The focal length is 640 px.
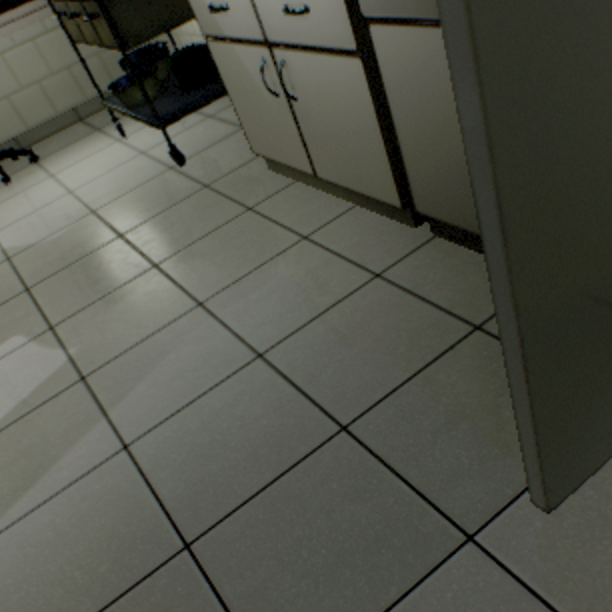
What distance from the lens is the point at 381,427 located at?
1661 mm

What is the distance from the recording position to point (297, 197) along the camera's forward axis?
9.78ft

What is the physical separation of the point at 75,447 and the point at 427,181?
1409mm

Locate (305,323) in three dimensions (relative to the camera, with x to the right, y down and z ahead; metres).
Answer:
(0.00, 0.07, 2.17)

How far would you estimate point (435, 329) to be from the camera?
75.1 inches

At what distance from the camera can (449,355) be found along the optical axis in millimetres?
1794

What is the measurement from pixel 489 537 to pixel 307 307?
1132 millimetres

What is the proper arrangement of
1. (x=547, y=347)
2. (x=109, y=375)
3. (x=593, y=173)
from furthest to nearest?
(x=109, y=375)
(x=547, y=347)
(x=593, y=173)

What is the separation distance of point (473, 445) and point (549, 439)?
1.14 ft

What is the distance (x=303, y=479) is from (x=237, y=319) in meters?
0.85

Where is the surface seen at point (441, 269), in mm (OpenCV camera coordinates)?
(459, -115, 2147)

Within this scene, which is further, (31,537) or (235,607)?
(31,537)

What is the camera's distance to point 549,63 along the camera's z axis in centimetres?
85

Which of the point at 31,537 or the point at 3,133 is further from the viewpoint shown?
the point at 3,133

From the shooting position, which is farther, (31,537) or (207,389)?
(207,389)

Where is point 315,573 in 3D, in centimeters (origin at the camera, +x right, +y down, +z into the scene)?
(2, 60, 137)

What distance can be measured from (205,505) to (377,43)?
1394 mm

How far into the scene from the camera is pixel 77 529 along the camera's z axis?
5.75 ft

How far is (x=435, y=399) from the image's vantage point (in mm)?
1674

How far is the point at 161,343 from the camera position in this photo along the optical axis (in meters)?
2.38

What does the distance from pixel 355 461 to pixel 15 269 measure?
2487 millimetres

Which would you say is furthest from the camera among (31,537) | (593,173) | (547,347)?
(31,537)

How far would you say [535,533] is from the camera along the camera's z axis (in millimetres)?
1259
